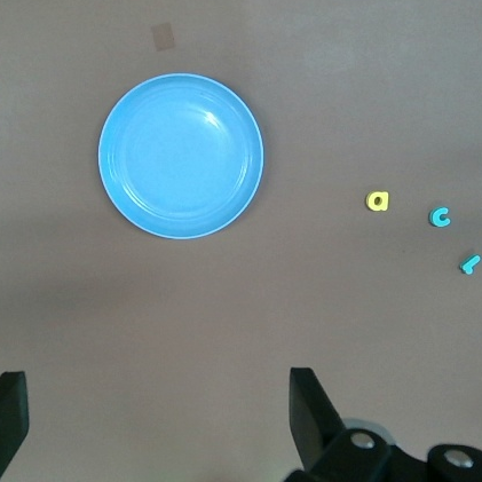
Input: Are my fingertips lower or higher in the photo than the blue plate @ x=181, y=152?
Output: lower
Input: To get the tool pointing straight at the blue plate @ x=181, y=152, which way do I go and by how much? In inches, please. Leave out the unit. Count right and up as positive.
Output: [+0.0, +4.0]
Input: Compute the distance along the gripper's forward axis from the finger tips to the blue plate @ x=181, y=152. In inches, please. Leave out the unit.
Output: 15.6
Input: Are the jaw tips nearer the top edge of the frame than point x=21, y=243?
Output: no
